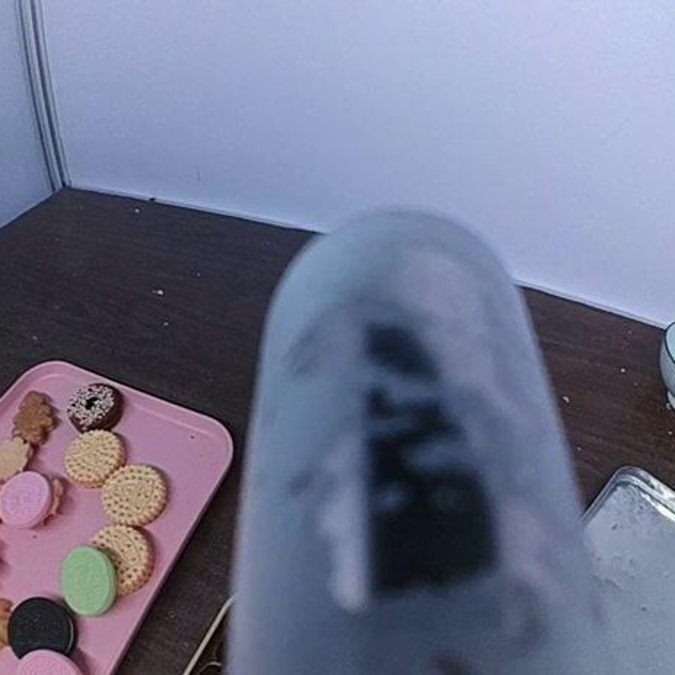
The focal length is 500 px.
(1) Where would the pink sandwich disc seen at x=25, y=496 land, bottom or top, once the image is given a quarter-turn counterclockwise?
Solution: Bottom.
(2) For someone facing the lens head-on, which arm, left or right, would have to reach across their body to touch the pink sandwich disc?
Solution: Left.
